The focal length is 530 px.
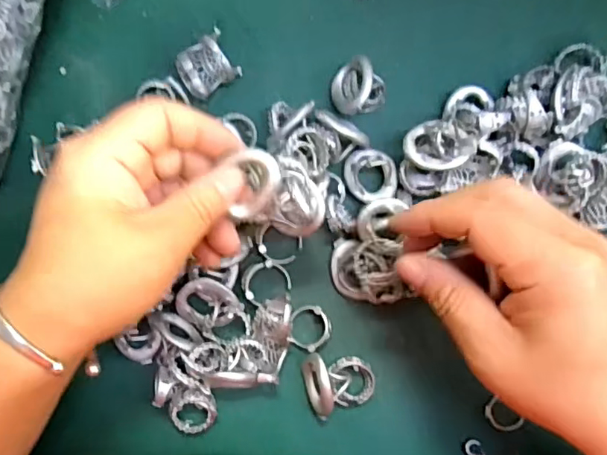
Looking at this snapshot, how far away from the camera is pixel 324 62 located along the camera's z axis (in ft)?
1.088

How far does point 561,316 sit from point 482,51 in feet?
0.630

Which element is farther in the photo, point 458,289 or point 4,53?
point 4,53

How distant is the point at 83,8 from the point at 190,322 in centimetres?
19.1

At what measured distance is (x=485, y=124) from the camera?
11.73 inches

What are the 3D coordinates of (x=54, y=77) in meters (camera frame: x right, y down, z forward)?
(-0.145, -0.085, 0.312)

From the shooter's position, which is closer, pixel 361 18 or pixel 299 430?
pixel 299 430

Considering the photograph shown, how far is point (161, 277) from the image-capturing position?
208mm

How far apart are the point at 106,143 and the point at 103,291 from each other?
0.185 feet

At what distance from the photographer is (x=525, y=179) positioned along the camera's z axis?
0.304m

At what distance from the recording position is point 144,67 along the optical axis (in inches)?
12.44

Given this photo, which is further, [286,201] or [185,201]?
[286,201]

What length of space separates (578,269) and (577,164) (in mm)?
118

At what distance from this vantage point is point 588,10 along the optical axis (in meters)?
0.345

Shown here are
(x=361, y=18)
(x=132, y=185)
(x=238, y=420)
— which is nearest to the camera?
(x=132, y=185)

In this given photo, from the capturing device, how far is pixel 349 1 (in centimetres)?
33.3

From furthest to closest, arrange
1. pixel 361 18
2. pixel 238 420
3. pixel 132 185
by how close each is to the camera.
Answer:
pixel 361 18, pixel 238 420, pixel 132 185

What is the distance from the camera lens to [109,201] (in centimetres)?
20.1

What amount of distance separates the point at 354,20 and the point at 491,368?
217 mm

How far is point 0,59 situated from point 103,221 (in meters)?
0.123

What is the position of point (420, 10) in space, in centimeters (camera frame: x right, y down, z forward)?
(6.6, -12.4, 33.7)

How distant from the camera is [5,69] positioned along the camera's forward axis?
0.262 meters

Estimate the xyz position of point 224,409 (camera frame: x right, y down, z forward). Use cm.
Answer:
(-4.6, 10.7, 29.8)
